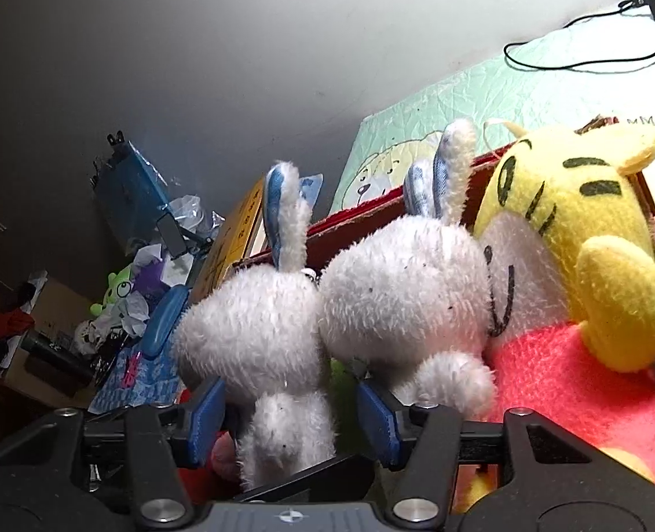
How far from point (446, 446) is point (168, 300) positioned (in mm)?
747

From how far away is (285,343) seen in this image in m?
0.169

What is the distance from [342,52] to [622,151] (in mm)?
548

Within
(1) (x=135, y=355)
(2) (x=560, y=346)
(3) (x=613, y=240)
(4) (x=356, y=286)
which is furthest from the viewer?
(1) (x=135, y=355)

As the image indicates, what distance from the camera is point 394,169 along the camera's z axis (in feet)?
1.721

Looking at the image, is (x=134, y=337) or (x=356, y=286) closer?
(x=356, y=286)

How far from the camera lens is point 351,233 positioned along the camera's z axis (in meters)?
0.275

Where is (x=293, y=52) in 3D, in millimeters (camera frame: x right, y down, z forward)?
(-47, -329, 608)

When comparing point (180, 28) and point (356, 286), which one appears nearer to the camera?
point (356, 286)

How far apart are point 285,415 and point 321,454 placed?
2.7 cm

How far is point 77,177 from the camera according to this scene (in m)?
0.990

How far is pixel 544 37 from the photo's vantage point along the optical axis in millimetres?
466

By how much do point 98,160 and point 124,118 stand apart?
0.181 meters

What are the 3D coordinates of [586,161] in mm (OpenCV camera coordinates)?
(92, -37, 130)

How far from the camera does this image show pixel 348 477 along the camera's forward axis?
0.131m

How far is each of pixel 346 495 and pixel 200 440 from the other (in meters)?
0.064

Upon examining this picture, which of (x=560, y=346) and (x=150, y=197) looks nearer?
(x=560, y=346)

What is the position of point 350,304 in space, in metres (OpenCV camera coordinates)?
(0.009, 0.014, 0.158)

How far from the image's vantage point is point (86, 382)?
931 millimetres

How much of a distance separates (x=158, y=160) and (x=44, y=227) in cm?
73.4

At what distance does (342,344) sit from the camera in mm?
166

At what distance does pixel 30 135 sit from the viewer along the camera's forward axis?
0.891 m

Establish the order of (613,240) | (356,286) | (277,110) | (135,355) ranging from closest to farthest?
(613,240) < (356,286) < (277,110) < (135,355)
